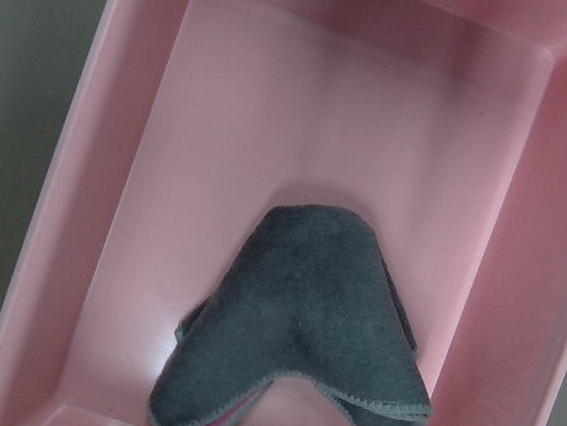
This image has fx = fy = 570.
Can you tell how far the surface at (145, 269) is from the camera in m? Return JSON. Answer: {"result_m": 0.341}
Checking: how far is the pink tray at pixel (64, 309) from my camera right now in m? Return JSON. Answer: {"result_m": 0.307}
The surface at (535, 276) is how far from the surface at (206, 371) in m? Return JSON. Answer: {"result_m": 0.179}
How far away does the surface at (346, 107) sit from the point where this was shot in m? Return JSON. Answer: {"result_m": 0.347}
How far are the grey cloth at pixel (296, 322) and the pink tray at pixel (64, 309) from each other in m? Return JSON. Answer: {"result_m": 0.127}
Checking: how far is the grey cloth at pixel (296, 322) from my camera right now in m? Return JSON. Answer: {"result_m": 0.295}
